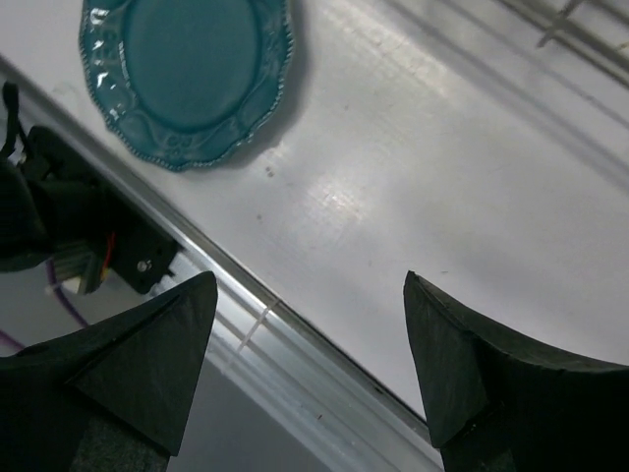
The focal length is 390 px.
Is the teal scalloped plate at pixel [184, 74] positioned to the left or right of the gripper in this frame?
Left.
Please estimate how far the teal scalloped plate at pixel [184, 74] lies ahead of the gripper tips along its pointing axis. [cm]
23.4 cm.
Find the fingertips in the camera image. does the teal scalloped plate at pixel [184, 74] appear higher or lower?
Higher.
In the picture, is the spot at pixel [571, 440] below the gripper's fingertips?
Yes.
